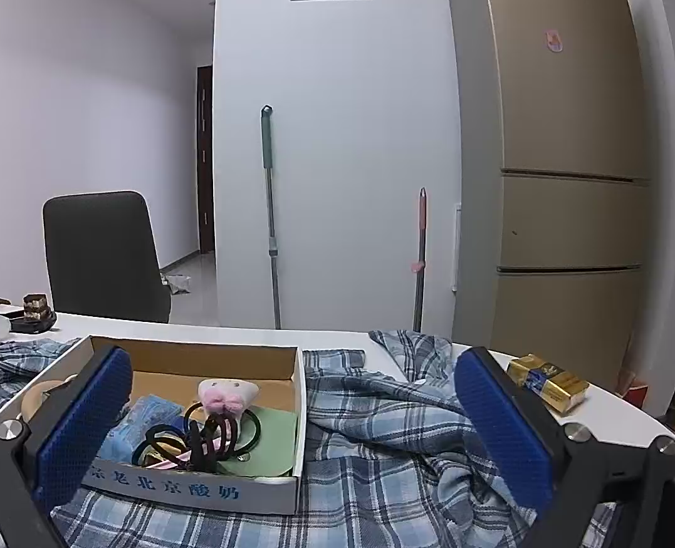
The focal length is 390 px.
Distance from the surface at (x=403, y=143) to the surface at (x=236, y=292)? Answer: 0.88 meters
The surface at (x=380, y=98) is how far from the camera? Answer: 1.31 meters
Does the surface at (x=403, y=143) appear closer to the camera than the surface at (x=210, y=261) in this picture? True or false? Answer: true
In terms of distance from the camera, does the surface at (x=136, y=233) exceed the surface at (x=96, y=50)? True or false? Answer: false
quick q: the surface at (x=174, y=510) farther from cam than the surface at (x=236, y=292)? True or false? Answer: false
